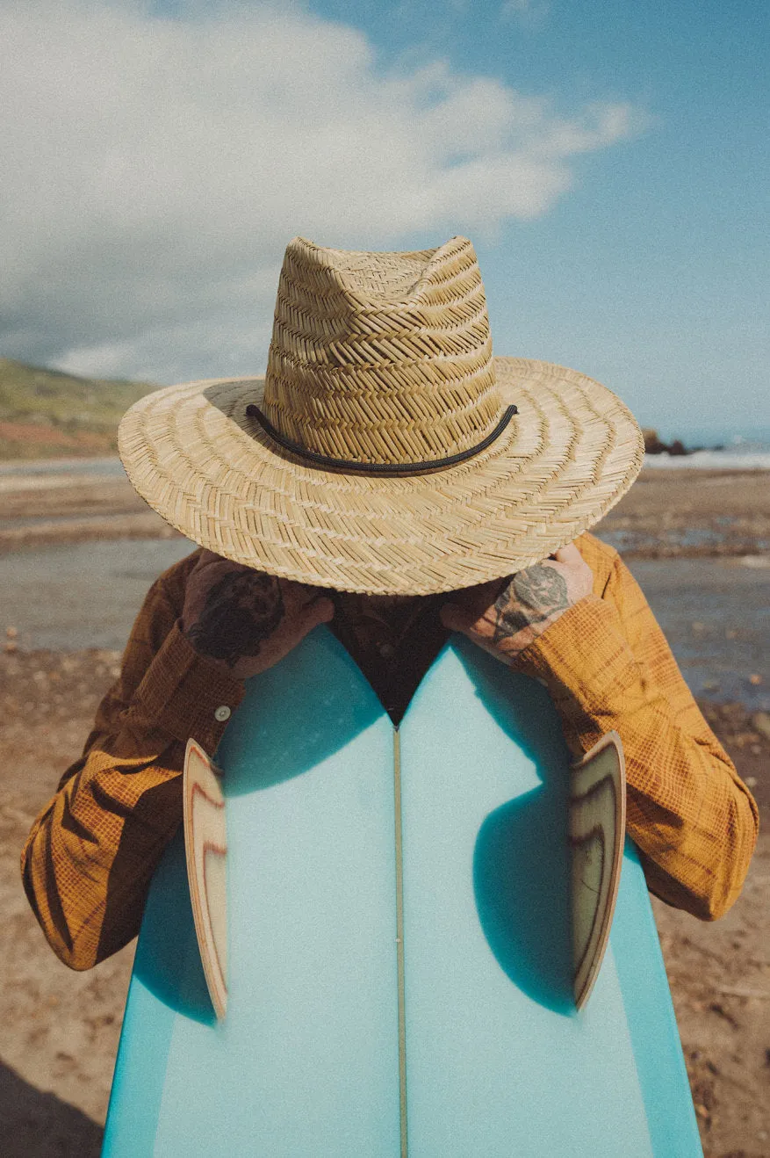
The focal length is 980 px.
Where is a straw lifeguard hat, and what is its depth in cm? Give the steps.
Location: (382, 437)
Endpoints: (118, 437), (636, 437)
Span in pixels = 636 − 118 = 518 px
Real span ≈ 38.7 cm
Depth = focal length × real span / span in pixels = 980 × 38.7 / 518 = 73.2 cm
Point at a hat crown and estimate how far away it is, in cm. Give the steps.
Location: (382, 353)
Endpoints: (273, 330), (493, 379)
Span in pixels = √((493 − 273)² + (379 − 330)²) = 225 px
Real span ≈ 16.8 cm
Depth = focal length × real span / span in pixels = 980 × 16.8 / 225 = 73.2 cm
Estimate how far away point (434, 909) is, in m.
0.71
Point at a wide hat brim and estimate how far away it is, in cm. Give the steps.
Location: (387, 510)
Endpoints: (137, 488), (632, 478)
Span in pixels = √((632 − 137)² + (488 − 478)²) = 495 px
Real span ≈ 36.8 cm
Depth = focal length × real span / span in pixels = 980 × 36.8 / 495 = 72.9 cm
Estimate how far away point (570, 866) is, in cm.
72.4
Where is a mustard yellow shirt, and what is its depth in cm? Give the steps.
Location: (571, 662)
Endpoints: (50, 800), (704, 725)
Span in pixels = √((704 − 50)² + (800 − 725)²) = 658 px
Real span ≈ 50.8 cm
Depth = focal length × real span / span in pixels = 980 × 50.8 / 658 = 75.7 cm
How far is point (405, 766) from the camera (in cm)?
74.2
